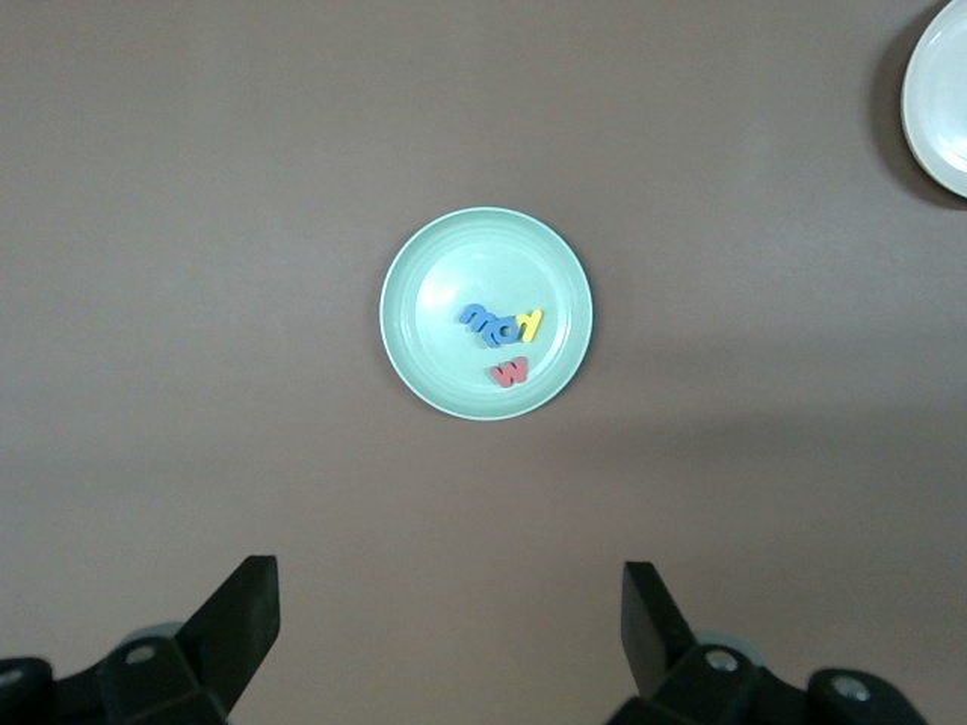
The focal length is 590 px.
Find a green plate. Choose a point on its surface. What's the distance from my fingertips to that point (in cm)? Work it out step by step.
Where the fingertips would meet: at (451, 590), depth ≈ 16.4 cm
Green plate: at (440, 257), depth ≈ 56.5 cm
Forward = object depth − fingertip depth = 56.5 − 16.4 = 40.1 cm
Right of the fingertips ≈ -3.6 cm
Down from the fingertips ≈ -16.9 cm
Straight-line distance = √(forward² + right² + down²) = √(40.1² + (-3.6)² + (-16.9)²) = 43.7 cm
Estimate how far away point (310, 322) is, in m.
0.580
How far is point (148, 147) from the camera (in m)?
0.567
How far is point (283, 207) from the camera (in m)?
0.570
